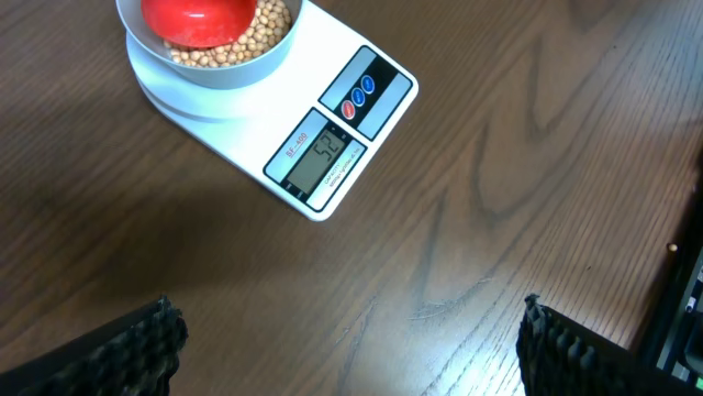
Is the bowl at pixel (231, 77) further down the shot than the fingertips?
No
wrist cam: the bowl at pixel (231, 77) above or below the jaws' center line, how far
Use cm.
up 4.1
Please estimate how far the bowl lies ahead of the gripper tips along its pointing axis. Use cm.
17.3
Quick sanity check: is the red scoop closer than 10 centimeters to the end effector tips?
No
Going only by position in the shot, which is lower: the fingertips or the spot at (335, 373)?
The spot at (335, 373)
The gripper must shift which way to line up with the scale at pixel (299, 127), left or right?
left
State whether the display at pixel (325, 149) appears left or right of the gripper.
left
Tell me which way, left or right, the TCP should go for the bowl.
left
